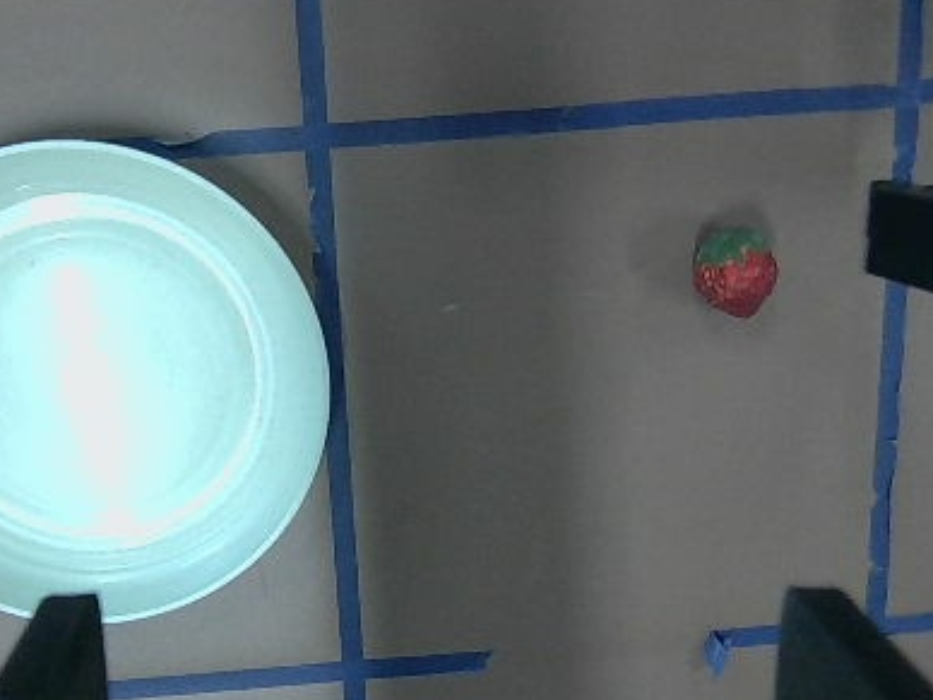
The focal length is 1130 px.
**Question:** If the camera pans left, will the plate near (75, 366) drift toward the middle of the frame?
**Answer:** Yes

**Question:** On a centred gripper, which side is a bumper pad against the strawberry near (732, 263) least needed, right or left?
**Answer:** Left

